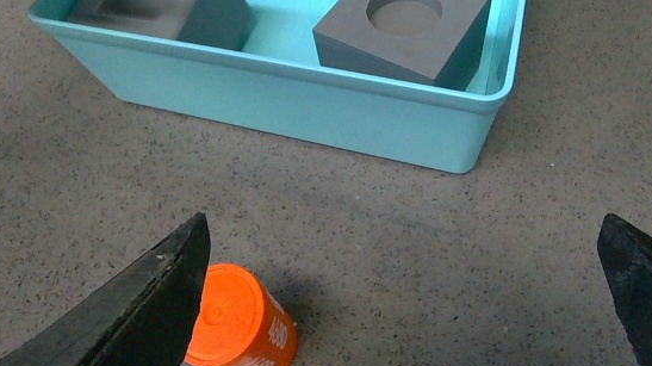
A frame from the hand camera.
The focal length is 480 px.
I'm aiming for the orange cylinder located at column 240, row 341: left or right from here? That's left.
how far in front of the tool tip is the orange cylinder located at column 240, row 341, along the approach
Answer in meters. Around 0.054 m to go.
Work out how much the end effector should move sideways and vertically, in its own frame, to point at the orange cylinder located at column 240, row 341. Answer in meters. It's 0.058 m to the left and 0.117 m down in the gripper's frame.
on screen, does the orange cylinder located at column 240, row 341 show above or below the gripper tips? The orange cylinder located at column 240, row 341 appears below the gripper tips in the image.
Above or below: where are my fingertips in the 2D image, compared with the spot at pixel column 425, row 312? The fingertips appear above the spot at pixel column 425, row 312 in the 2D image.
